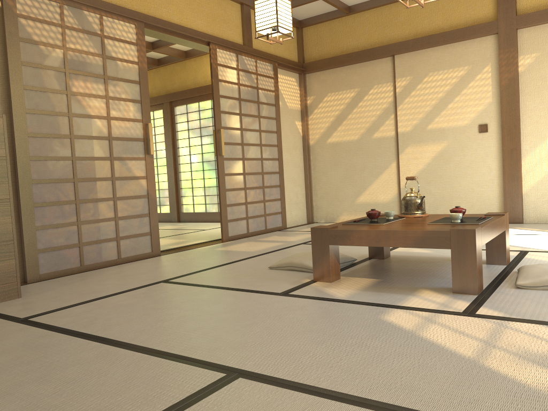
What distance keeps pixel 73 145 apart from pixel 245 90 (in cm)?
248

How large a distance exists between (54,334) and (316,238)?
1.58 m

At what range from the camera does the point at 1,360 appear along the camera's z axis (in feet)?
6.34

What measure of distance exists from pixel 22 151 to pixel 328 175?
4.36 meters

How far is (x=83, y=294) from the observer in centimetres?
310

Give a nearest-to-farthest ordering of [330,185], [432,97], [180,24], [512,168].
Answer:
[180,24]
[512,168]
[432,97]
[330,185]

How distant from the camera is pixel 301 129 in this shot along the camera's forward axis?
23.2 feet

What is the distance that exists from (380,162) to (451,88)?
131cm

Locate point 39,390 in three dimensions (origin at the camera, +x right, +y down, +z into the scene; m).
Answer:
(-0.80, 0.63, 1.61)

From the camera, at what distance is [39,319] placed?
99.5 inches

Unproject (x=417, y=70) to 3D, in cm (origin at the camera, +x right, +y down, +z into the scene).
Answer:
(185, -174, 612)

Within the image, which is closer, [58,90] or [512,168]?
[58,90]

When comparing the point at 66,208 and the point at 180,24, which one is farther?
the point at 180,24

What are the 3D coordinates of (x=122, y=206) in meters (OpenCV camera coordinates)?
(-1.38, 0.01, 4.34)

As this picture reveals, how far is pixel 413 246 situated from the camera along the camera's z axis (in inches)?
105

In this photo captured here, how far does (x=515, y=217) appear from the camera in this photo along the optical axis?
18.1ft

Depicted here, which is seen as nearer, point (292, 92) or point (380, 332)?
point (380, 332)

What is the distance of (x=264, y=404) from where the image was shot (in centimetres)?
142

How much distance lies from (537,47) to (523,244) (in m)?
2.61

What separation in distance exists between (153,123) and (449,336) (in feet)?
26.4

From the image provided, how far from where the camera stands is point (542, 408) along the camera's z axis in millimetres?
1297

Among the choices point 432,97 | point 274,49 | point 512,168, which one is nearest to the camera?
point 512,168

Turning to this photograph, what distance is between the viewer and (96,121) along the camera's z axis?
163 inches
